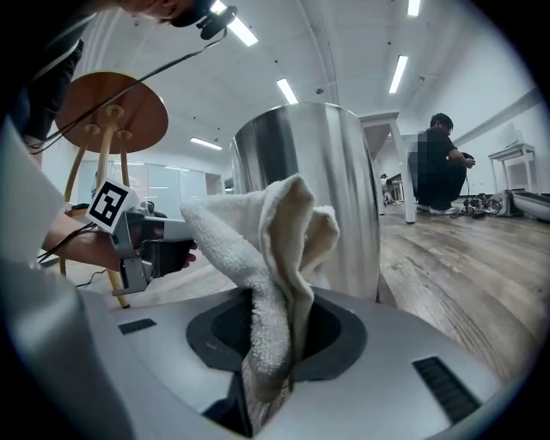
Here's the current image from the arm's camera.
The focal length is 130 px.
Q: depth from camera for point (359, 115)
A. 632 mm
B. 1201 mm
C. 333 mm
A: A
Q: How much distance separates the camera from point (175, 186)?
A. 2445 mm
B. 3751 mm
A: B
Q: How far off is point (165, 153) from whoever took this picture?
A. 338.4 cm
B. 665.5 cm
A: A
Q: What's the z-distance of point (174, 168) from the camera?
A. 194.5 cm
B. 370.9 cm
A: B
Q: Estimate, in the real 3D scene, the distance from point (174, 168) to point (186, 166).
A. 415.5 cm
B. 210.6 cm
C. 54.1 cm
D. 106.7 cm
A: C
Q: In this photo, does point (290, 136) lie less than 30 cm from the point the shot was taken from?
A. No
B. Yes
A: B
